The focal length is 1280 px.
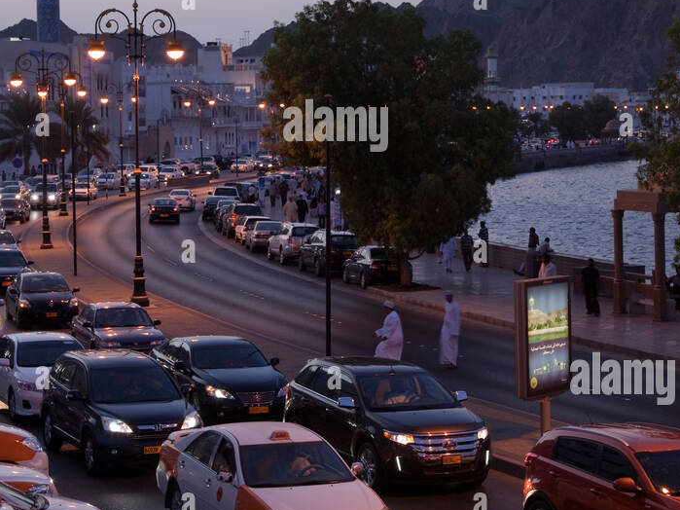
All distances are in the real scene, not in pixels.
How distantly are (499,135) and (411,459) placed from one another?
2929 cm

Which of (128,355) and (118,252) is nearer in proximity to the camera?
(128,355)

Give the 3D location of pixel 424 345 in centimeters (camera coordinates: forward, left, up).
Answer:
(3178, -209, -221)

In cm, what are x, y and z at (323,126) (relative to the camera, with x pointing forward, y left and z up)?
(4228, 55, 427)

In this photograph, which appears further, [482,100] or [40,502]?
[482,100]

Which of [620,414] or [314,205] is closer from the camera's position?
[620,414]

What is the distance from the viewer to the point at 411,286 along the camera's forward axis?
44142mm

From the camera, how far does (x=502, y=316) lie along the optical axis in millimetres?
35735

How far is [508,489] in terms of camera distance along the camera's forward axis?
1715cm

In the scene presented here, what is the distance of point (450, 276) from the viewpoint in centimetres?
4808

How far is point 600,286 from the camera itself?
39456 mm

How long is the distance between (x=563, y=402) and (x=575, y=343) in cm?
783

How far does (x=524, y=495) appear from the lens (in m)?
14.1

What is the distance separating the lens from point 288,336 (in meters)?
32.1

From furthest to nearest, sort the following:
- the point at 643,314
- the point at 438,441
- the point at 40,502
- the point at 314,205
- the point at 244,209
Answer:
1. the point at 314,205
2. the point at 244,209
3. the point at 643,314
4. the point at 438,441
5. the point at 40,502

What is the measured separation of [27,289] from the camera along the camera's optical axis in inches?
1302

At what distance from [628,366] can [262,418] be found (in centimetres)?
1054

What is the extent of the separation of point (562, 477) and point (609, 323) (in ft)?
70.4

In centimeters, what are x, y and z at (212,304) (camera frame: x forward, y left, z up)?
(3885, 385, -148)

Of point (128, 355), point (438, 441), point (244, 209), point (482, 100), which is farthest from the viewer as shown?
point (244, 209)

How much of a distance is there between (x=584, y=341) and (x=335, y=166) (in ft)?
48.9

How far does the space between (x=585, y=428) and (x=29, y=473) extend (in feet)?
20.3

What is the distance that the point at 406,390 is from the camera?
17646mm
